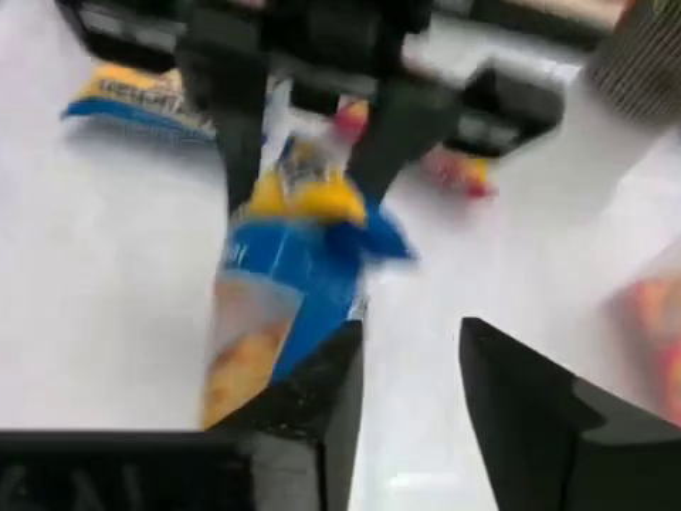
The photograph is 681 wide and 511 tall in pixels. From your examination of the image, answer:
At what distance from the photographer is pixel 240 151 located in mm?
166

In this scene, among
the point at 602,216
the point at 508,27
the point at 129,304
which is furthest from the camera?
the point at 508,27

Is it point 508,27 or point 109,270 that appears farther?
point 508,27

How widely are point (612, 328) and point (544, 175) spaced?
0.514 ft

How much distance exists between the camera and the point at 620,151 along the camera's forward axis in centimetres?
47.4

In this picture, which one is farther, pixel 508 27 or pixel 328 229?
pixel 508 27

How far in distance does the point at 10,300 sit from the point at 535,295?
0.337m

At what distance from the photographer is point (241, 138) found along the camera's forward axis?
163 millimetres

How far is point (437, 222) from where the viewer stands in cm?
35.9

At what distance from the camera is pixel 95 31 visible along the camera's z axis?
0.172 meters

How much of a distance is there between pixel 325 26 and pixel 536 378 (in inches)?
5.22

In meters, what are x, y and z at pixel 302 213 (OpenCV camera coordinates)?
(-0.011, -0.012, 0.137)

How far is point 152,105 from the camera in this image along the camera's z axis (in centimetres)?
31.4

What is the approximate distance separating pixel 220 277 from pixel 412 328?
0.177m

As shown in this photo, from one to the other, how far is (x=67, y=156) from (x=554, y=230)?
14.76 inches

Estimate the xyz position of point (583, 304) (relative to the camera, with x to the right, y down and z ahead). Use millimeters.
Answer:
(189, 38, 344)

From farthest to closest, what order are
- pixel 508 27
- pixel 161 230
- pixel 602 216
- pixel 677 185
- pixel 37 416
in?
pixel 508 27
pixel 677 185
pixel 602 216
pixel 161 230
pixel 37 416

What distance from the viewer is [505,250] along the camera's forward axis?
35.7cm

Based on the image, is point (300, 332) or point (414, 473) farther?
point (414, 473)

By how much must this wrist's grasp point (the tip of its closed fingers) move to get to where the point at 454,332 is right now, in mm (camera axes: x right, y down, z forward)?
(61, 33, 198)

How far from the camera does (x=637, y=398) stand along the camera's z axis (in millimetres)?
308

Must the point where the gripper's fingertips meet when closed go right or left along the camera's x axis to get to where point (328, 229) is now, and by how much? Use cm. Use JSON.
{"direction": "left", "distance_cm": 2.0}

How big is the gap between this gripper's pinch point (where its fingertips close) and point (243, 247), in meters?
0.064

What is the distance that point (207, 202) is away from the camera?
32.2cm

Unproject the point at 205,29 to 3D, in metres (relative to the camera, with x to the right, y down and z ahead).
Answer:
(-0.043, -0.071, 0.147)

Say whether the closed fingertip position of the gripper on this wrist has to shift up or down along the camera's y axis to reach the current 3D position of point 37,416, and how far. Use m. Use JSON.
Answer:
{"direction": "down", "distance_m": 0.059}

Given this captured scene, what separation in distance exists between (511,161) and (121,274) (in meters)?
0.338
